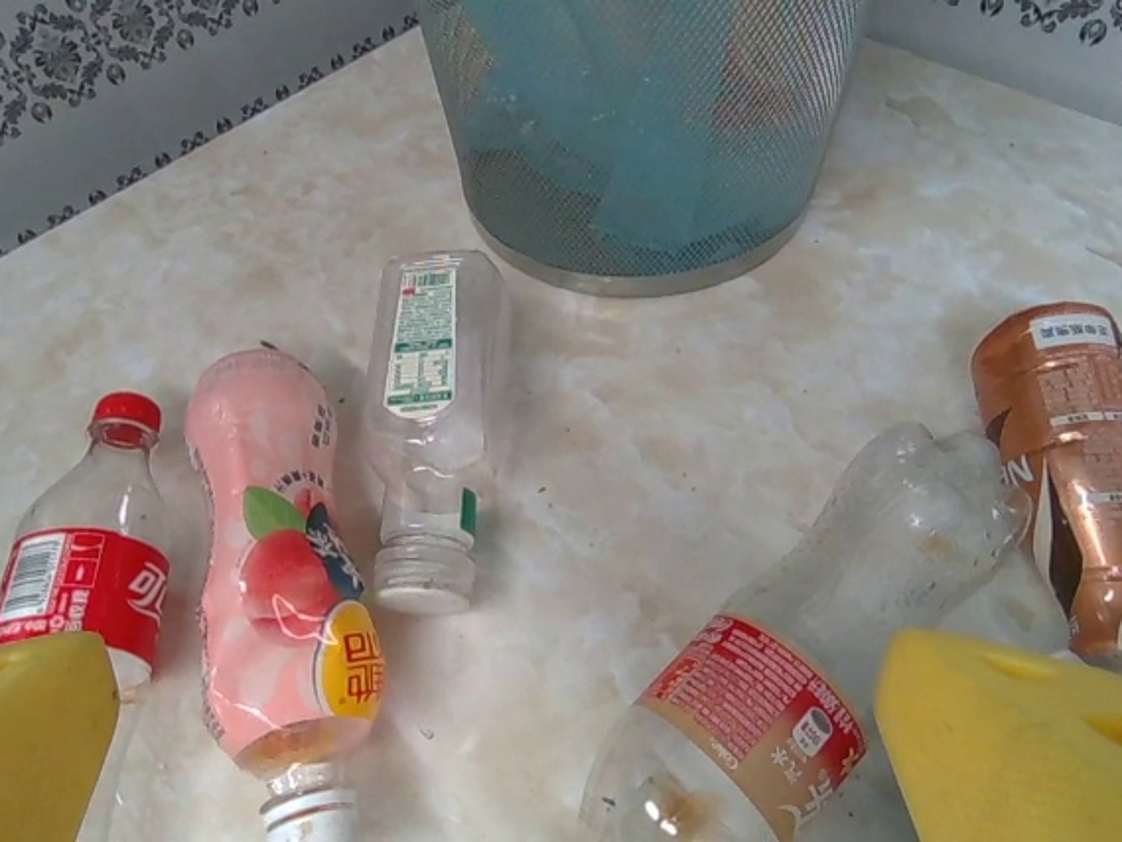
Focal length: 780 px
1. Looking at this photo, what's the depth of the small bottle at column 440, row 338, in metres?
It's roughly 0.344 m from the lens.
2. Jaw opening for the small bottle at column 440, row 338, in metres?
About 0.057 m across.
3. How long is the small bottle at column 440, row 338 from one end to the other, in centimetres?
That's around 16.1 cm.
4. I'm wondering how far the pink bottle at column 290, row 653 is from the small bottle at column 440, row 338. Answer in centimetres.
14.5 cm
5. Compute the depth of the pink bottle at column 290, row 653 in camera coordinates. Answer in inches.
I'd say 10.3 in.
